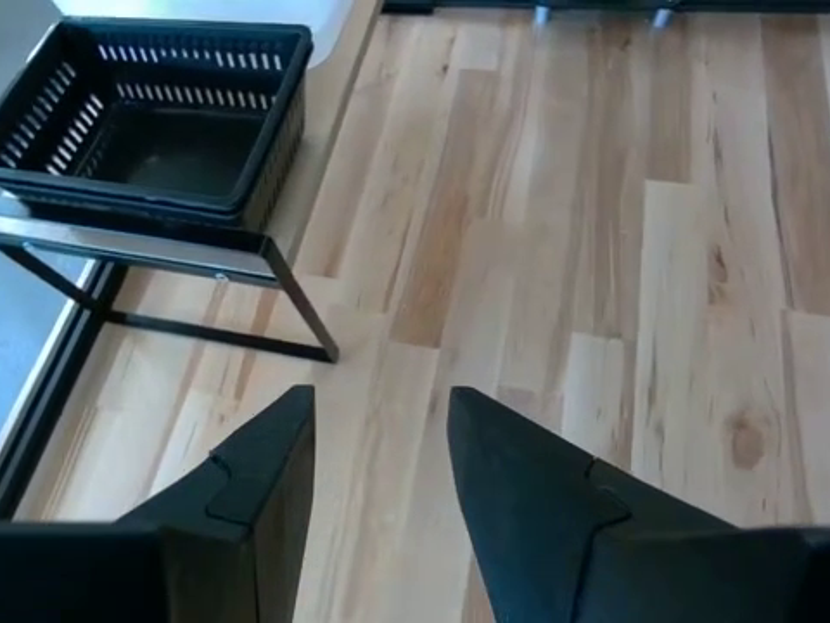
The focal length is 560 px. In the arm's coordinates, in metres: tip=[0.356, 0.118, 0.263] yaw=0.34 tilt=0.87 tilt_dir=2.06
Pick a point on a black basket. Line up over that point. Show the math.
Black basket: pixel (142, 123)
Where the gripper would land: (437, 560)
Error right in the image ≈ -0.152 m
Error up in the image ≈ 0.230 m
Image right, in the arm's axes = (cos(yaw), sin(yaw)) = (cos(0.34), sin(0.34)) = (0.943, 0.333)
Image up, in the arm's axes = (-sin(yaw), cos(yaw)) = (-0.333, 0.943)
Move = error right × image right + error up × image up = -0.152 × (0.943, 0.333) + 0.230 × (-0.333, 0.943) = (-0.220, 0.166) m
New position = tip + move = (0.356, 0.118) + (-0.220, 0.166) = (0.136, 0.284) m
Distance to move = √((-0.220)² + 0.166²) = 0.276 m
Lined up before moving (within 0.02 m)? 0.276 ≥ 0.02, so no
